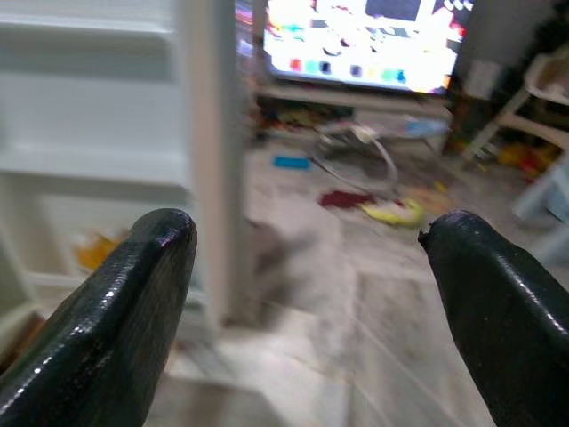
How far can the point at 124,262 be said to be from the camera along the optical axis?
6.8cm

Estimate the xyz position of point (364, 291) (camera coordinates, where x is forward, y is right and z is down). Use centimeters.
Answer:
(117.6, 25.9, 27.0)

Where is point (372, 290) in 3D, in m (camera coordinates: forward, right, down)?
(1.183, 0.290, 0.269)

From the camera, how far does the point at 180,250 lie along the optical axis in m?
0.084

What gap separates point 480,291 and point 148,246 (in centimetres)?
7.1

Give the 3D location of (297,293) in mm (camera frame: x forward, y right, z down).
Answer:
(1147, 39, 269)

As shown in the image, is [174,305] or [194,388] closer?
[174,305]

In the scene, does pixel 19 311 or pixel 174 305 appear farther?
pixel 19 311

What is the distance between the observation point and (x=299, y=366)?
93.8 centimetres

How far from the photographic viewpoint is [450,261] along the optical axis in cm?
8.9

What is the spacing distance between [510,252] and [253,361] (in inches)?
37.53

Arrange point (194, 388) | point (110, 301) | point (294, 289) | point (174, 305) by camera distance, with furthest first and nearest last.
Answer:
point (294, 289)
point (194, 388)
point (174, 305)
point (110, 301)

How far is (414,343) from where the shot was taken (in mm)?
1022

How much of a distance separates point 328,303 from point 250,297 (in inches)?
9.64

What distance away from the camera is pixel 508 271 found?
7.1cm

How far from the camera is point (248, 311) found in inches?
41.99

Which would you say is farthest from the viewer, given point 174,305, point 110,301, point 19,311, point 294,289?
point 294,289

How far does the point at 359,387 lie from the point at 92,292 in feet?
3.210

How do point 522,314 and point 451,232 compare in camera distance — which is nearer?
point 522,314

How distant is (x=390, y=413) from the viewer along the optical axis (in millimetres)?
864

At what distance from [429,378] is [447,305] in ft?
3.299

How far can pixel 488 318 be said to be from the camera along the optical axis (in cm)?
7.3

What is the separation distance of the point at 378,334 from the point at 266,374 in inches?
13.71
